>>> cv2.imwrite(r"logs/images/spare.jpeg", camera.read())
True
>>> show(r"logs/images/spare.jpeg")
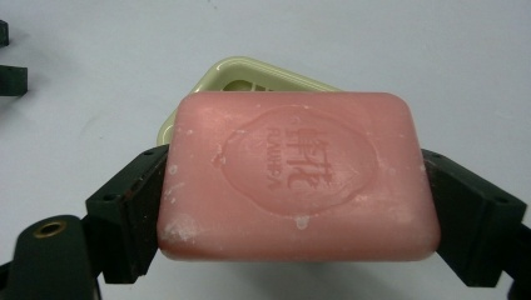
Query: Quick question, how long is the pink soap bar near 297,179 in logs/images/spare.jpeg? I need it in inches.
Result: close to 2.9 inches
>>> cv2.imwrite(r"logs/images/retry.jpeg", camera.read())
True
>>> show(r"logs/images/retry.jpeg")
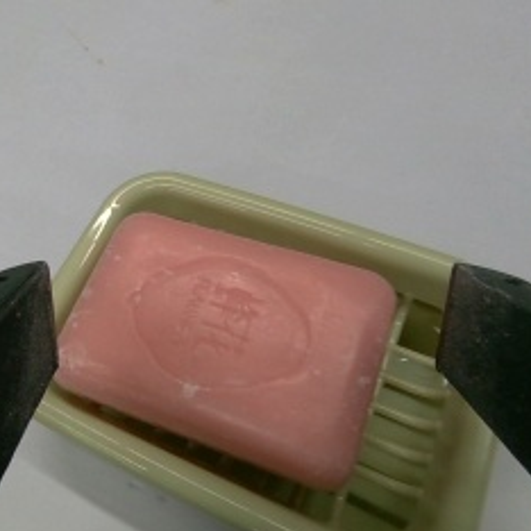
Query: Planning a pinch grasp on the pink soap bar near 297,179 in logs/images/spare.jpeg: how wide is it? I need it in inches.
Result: Somewhere near 1.9 inches.
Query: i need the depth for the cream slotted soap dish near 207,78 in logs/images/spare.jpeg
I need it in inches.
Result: About 6.7 inches.
